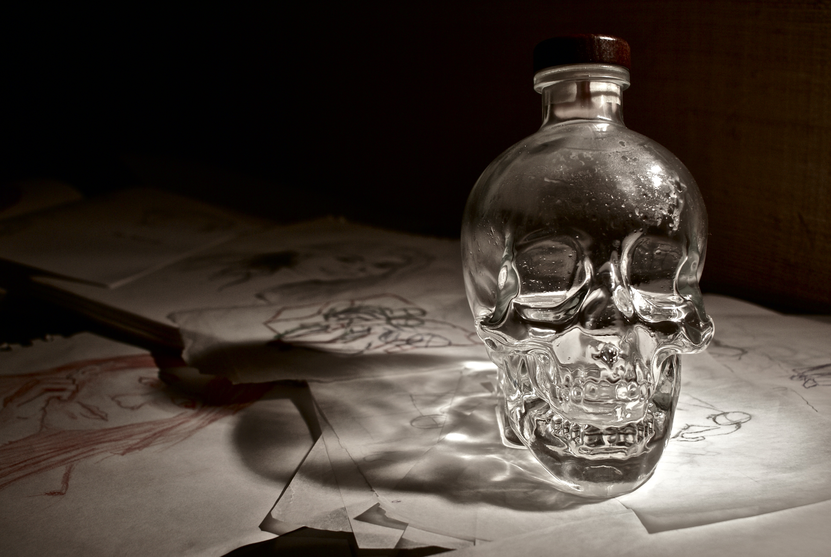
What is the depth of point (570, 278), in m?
0.400
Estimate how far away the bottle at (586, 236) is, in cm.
45.5
